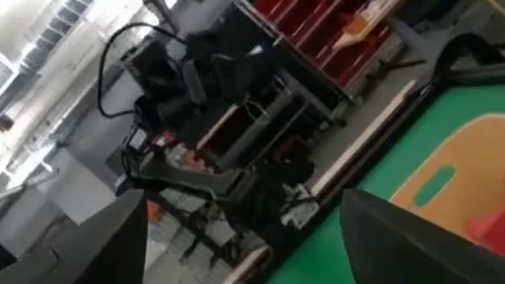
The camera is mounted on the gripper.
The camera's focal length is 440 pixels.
Aligning the fingers with the red block at (501, 230), as seen in the wrist camera, takes a vertical move of five inches down.
Relative to the end effector, the red block at (501, 230) falls on the right.
